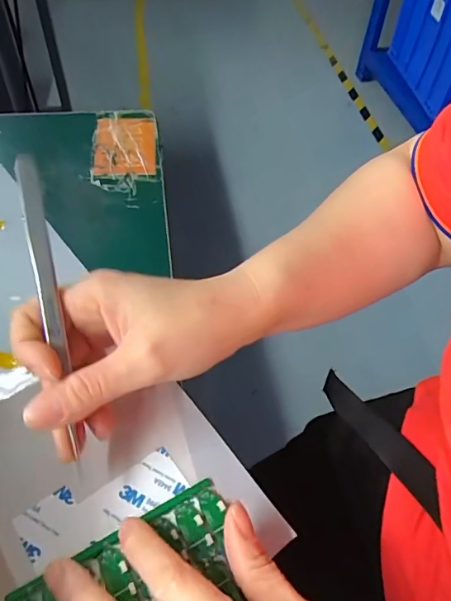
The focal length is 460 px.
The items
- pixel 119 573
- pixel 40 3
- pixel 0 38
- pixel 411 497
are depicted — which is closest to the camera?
pixel 119 573

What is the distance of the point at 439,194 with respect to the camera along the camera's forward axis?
0.953 feet

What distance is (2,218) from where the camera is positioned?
1.154 ft

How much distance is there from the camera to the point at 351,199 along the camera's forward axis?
319 mm

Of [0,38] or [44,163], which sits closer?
[44,163]

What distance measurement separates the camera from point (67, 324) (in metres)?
0.225

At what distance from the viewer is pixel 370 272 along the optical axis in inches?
11.75

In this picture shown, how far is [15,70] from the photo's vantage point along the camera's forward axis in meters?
0.943

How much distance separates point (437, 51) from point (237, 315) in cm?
180.2

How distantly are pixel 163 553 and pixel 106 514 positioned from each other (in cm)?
4.6

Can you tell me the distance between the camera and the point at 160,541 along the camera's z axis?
0.200 meters

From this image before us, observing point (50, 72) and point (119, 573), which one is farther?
point (50, 72)

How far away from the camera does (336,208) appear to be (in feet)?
1.030

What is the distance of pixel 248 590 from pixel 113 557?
0.064 meters

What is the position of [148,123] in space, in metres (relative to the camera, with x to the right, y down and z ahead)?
(-0.074, -0.170, 0.447)

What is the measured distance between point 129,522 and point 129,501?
0.053 feet

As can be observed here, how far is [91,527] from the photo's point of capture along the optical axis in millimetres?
222

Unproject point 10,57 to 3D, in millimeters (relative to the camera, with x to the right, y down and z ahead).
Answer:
(-423, -479, 914)

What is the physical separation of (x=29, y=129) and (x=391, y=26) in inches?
79.71

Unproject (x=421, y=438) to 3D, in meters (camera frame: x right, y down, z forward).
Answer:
(0.144, 0.101, 0.341)

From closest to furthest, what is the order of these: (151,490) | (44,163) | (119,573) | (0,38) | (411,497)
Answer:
1. (119,573)
2. (151,490)
3. (411,497)
4. (44,163)
5. (0,38)

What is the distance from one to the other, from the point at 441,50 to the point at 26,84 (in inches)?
54.24
